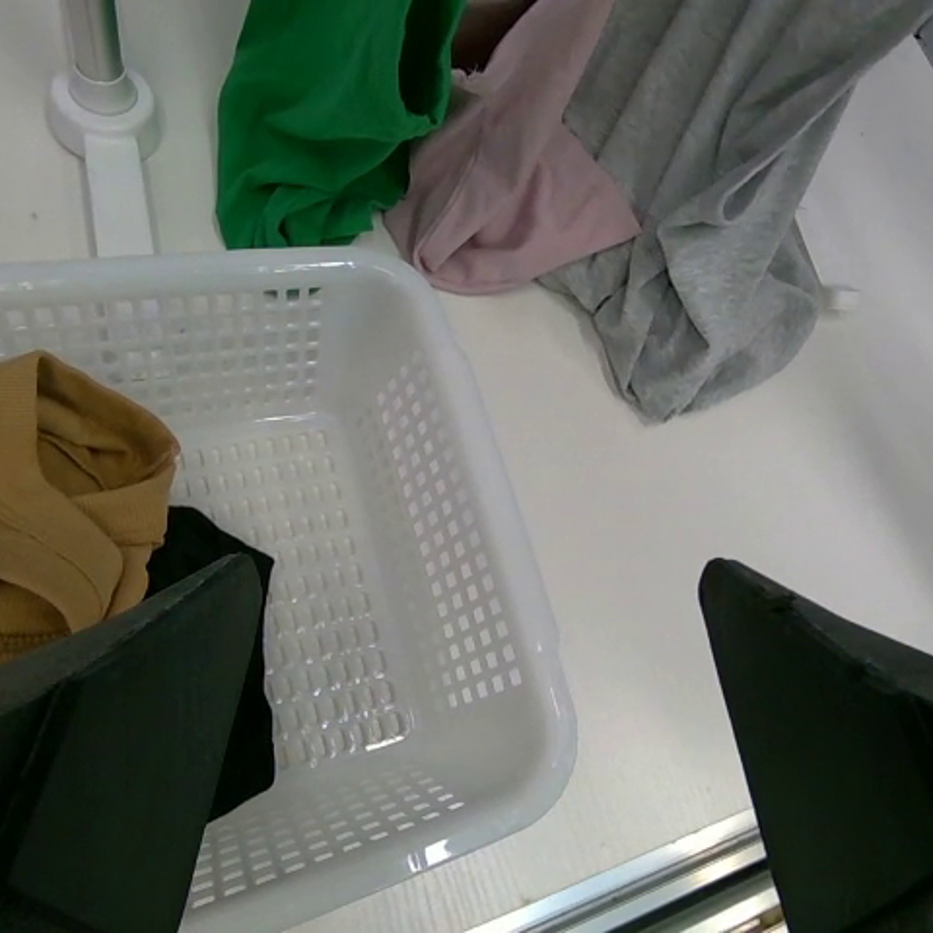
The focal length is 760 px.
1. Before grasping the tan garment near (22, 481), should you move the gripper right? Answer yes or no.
no
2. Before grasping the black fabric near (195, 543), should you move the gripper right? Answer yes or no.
no
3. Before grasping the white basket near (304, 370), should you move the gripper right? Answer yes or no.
no
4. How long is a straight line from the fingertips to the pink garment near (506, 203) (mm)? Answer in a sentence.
The pink garment near (506, 203) sits 350 mm from the gripper's fingertips.
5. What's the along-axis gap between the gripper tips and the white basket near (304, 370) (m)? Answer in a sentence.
To be level with the white basket near (304, 370), the gripper must still advance 0.216 m.
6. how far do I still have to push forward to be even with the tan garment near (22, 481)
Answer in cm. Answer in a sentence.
Along where the gripper points, the separation between its tips and the tan garment near (22, 481) is 8.4 cm.
